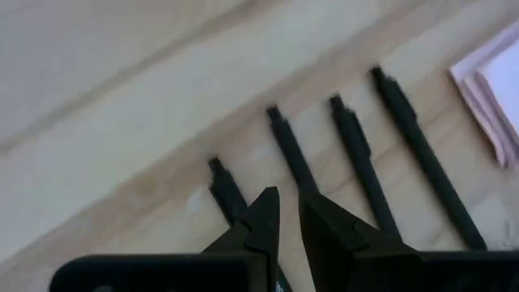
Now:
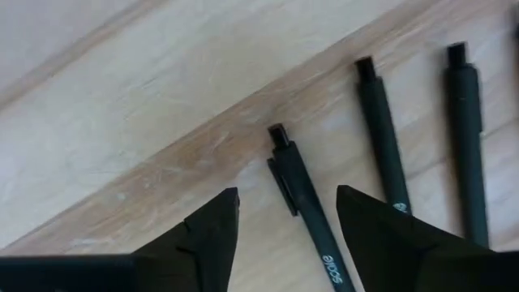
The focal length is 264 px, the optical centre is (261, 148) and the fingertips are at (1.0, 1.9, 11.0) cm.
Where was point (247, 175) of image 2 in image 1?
[194, 201]
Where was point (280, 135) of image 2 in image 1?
[217, 165]
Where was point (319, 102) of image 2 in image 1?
[245, 140]
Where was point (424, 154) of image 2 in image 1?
[334, 175]
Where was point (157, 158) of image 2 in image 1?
[119, 190]
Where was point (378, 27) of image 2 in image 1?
[280, 88]
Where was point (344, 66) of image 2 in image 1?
[260, 114]
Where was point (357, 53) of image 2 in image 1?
[268, 104]
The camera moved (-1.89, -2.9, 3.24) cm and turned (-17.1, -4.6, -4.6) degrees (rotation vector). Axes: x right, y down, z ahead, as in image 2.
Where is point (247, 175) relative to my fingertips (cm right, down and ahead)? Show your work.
Match in image 1: (194, 201)
Lens distortion: small
With the camera's turn undone = (194, 201) rotated by (17.1, 4.6, 4.6) degrees = (216, 117)
Shift in y = 117 − 175 = -58 px
Pixels from centre = 117 − 148 = -31 px
Depth = (focal length × move down − pixels from centre × move ahead) ÷ shift = (264 × (-2.9) − (-31) × 3.24) ÷ (-58) = (-765.6 − (-100.44)) ÷ (-58) = -665.16 ÷ (-58) = 11.5 cm
Right of the camera = (x − centre x) × depth ÷ focal length = (247 − 261) × 11.5 ÷ 264 = -0.6 cm
Down from the camera = (y − centre y) × depth ÷ focal length = (175 − 148) × 11.5 ÷ 264 = 1.2 cm
From the fingertips = (right, down, depth) − fingertips = (-0.6, 1.2, 11.5) − (1.0, 1.9, 11.0) = (-1.6, -0.7, 0.5) cm
Would closing now pinch that exact spot? maybe
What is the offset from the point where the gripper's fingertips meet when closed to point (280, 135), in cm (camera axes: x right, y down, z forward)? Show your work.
Match in image 1: (217, 165)
Lens distortion: small
With the camera's turn undone = (217, 165) rotated by (17.1, 4.6, 4.6) degrees = (240, 82)
Shift in y = 82 − 135 = -53 px
Pixels from centre = 82 − 148 = -66 px
Depth = (focal length × move down − pixels from centre × move ahead) ÷ shift = (264 × (-2.9) − (-66) × 3.24) ÷ (-53) = (-765.6 − (-213.84)) ÷ (-53) = -551.76 ÷ (-53) = 10.4 cm
Right of the camera = (x − centre x) × depth ÷ focal length = (280 − 261) × 10.4 ÷ 264 = 0.7 cm
Down from the camera = (y − centre y) × depth ÷ focal length = (135 − 148) × 10.4 ÷ 264 = -0.5 cm
From the fingertips = (right, down, depth) − fingertips = (0.7, -0.5, 10.4) − (1.0, 1.9, 11.0) = (-0.3, -2.4, -0.6) cm
Would closing now pinch that exact spot? no
